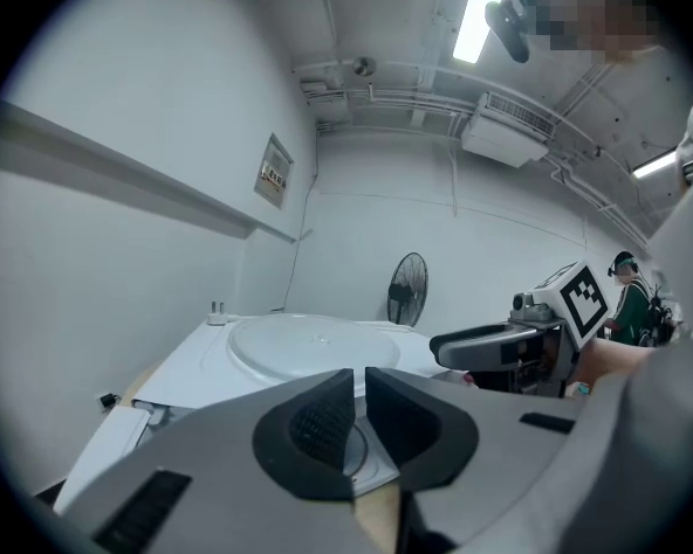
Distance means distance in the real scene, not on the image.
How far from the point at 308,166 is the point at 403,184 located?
1140 millimetres

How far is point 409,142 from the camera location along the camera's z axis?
186.5 cm

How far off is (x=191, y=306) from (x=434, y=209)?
2.385 m

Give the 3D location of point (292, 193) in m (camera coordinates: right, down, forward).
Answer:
(-0.567, -0.868, 1.710)

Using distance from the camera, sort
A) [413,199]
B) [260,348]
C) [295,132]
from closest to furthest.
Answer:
[260,348], [295,132], [413,199]

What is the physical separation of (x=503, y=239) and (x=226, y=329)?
101.80 inches

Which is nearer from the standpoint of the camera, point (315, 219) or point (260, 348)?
point (260, 348)

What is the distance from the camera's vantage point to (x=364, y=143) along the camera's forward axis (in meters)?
1.951

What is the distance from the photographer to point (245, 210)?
1139mm

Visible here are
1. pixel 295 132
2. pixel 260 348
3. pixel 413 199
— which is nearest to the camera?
pixel 260 348

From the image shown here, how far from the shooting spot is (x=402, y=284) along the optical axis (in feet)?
5.427

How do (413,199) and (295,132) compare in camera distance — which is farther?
(413,199)

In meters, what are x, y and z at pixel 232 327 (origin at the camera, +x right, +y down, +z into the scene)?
(-0.192, 0.084, 0.264)

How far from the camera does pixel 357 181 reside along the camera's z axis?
1.956 m

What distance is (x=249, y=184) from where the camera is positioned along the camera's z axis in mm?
1123

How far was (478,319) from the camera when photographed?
1.685 m

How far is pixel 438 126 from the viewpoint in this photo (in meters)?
1.717

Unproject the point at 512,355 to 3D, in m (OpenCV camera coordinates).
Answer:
(0.148, 0.071, 0.114)

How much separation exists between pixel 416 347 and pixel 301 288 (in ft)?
5.810

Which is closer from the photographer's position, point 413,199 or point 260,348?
point 260,348

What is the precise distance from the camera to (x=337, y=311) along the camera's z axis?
74.54 inches

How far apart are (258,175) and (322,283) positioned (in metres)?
1.203

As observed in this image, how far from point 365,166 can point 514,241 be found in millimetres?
2061
